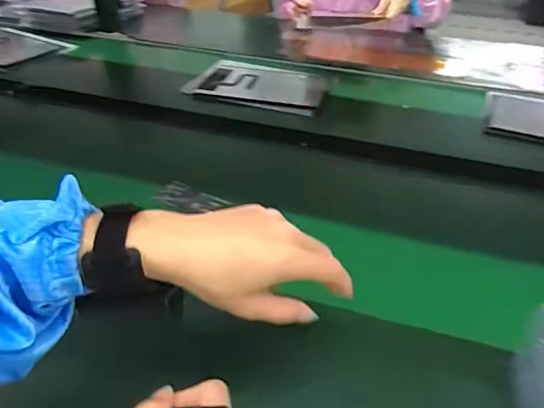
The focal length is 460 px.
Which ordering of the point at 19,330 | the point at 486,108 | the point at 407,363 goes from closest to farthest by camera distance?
the point at 19,330
the point at 407,363
the point at 486,108

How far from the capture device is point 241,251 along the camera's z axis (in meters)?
0.31

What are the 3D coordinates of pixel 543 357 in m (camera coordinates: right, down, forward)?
(0.199, 0.112, 0.336)

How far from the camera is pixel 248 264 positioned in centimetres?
31.0

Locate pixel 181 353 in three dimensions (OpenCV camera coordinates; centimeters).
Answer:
(-8.5, 14.1, 45.7)

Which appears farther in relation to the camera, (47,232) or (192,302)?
(192,302)

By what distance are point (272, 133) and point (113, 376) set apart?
0.45 meters

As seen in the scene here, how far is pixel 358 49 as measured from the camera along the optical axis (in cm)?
119.1

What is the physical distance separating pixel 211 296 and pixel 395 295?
287mm

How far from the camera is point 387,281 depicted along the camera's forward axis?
0.54 meters

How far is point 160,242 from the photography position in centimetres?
30.8

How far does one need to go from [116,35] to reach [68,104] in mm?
396

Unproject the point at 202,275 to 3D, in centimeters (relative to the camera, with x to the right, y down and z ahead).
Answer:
(-4.4, 4.6, 30.9)

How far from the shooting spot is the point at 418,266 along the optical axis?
532 millimetres

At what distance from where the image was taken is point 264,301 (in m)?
0.33

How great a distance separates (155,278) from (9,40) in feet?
3.76

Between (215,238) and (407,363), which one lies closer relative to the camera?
(215,238)

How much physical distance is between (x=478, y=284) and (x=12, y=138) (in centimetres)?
84.5

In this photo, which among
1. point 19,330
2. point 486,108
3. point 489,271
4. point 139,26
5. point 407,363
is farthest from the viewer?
point 139,26

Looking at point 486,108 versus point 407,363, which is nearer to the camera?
point 407,363

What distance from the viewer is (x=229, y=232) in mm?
322

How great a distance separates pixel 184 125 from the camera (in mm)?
817

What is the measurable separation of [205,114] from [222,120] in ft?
0.13
